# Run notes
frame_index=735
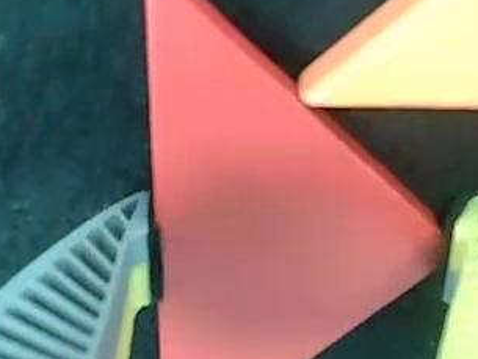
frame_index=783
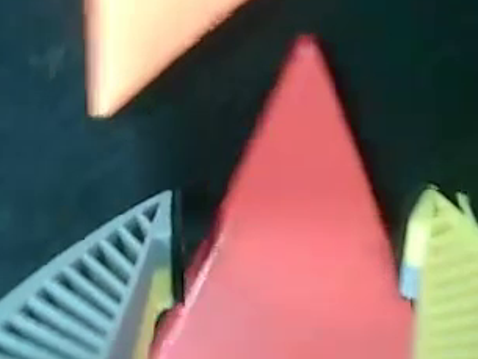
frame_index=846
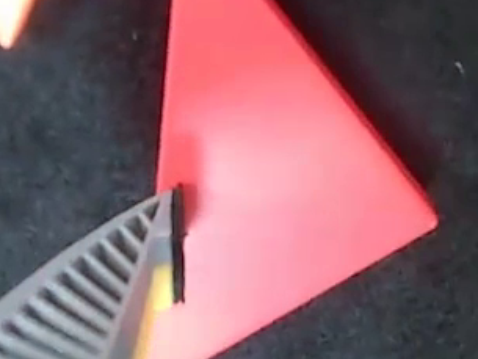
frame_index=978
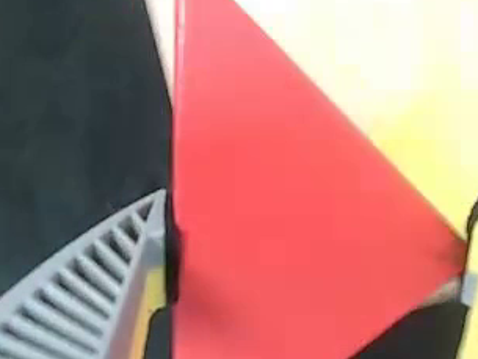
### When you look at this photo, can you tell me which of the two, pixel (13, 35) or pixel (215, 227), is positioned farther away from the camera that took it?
Pixel (13, 35).

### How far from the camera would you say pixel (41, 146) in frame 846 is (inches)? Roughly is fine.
Around 5in.

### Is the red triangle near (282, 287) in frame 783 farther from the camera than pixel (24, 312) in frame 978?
Yes.

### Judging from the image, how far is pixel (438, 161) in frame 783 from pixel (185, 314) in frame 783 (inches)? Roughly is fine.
Around 2in.

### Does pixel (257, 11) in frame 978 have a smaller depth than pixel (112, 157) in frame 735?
No.

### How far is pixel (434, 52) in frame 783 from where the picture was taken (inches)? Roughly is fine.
Around 5in.

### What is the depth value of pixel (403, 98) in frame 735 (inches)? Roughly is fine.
Around 4in.

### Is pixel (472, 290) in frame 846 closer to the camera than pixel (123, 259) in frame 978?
No.

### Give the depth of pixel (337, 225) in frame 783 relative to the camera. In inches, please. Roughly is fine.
Around 5in.

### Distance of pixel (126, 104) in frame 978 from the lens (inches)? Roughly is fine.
Around 7in.

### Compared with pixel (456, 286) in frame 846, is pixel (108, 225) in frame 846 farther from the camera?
No.

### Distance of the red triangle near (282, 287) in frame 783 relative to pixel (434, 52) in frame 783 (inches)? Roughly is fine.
Around 2in.

